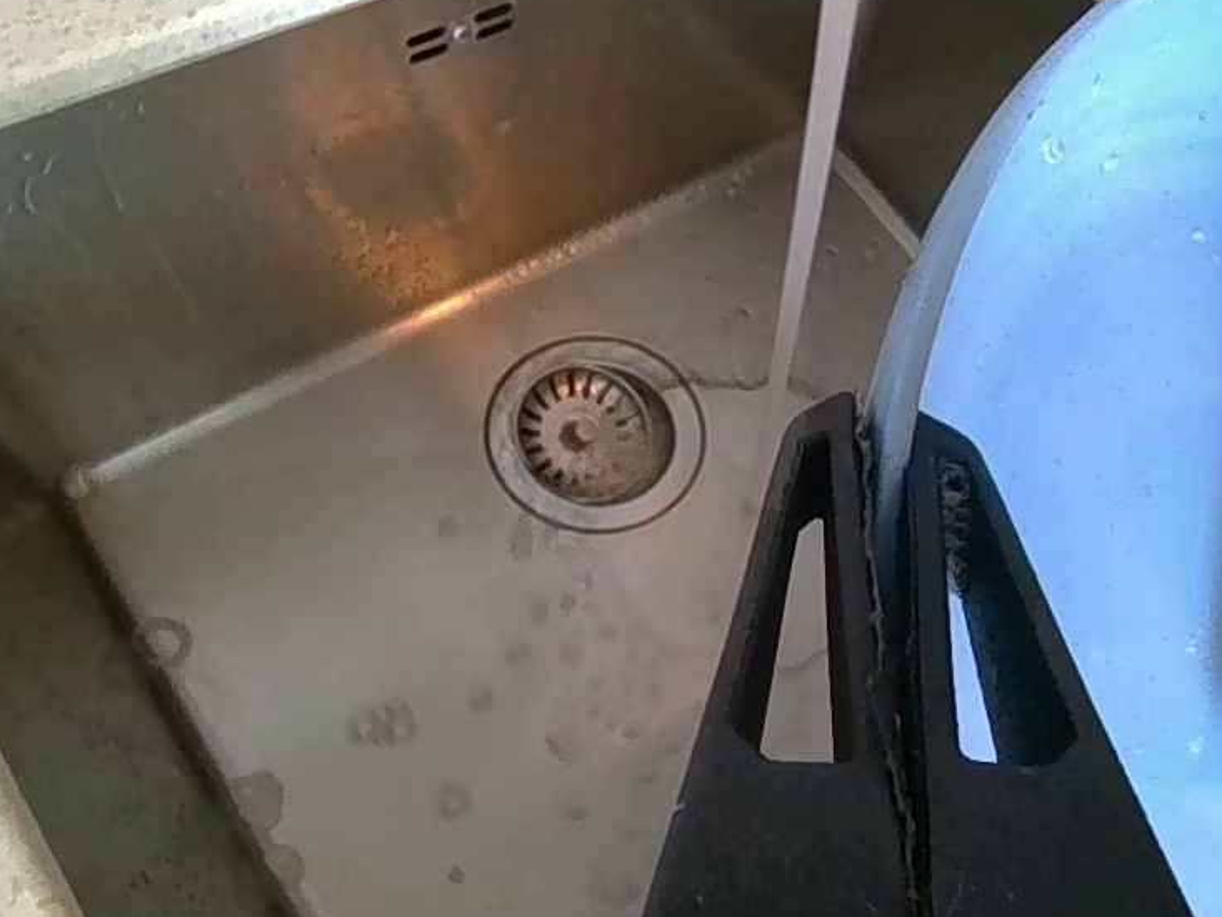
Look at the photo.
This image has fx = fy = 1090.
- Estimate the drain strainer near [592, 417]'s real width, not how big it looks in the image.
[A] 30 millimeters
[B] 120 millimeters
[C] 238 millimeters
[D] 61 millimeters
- [B] 120 millimeters
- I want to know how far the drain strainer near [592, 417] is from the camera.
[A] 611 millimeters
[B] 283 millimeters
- [A] 611 millimeters
